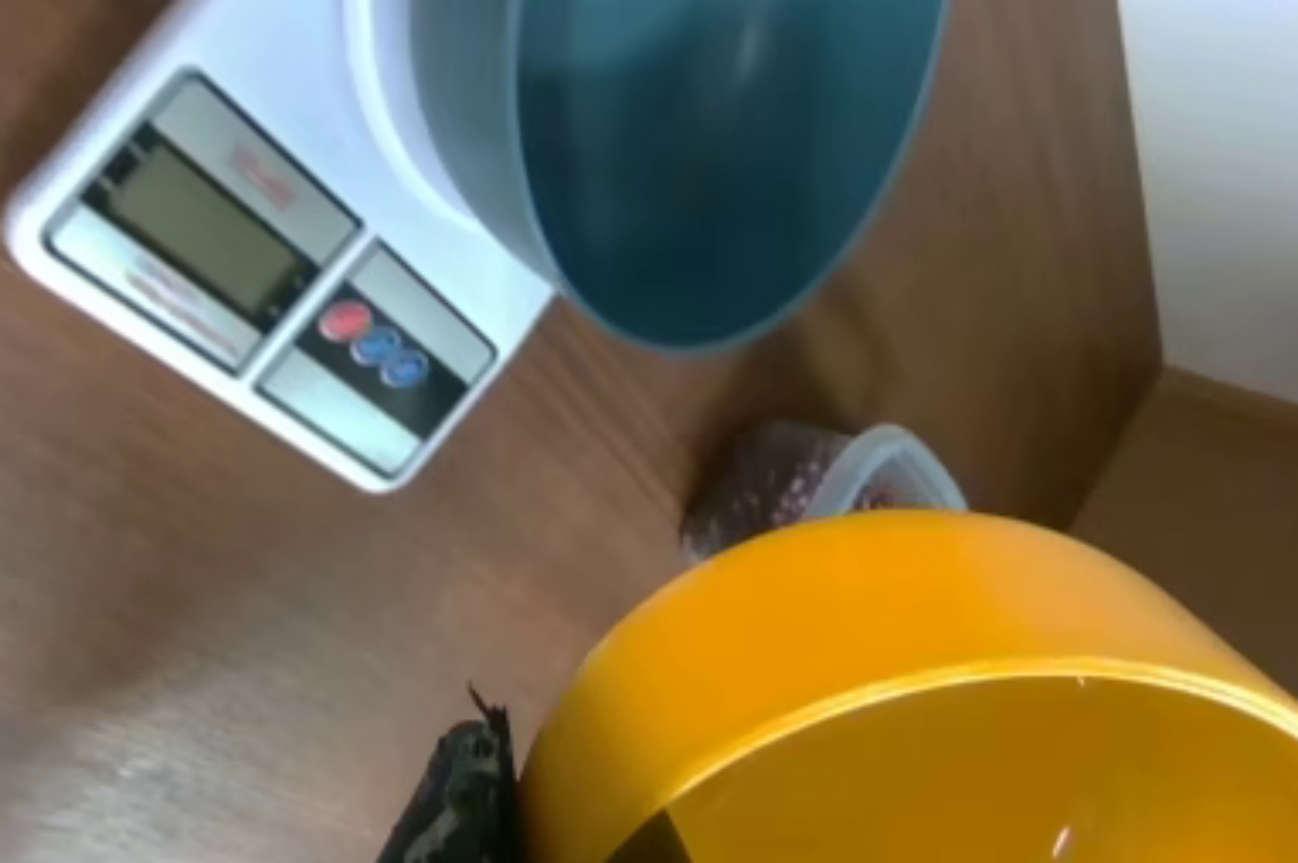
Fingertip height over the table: 0.23 m
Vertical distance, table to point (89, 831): 0.00 m
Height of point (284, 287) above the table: 0.02 m
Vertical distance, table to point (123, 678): 0.00 m
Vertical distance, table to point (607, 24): 0.04 m
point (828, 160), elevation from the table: 0.09 m
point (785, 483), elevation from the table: 0.04 m
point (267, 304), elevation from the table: 0.02 m
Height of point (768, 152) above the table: 0.07 m
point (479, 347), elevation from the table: 0.02 m
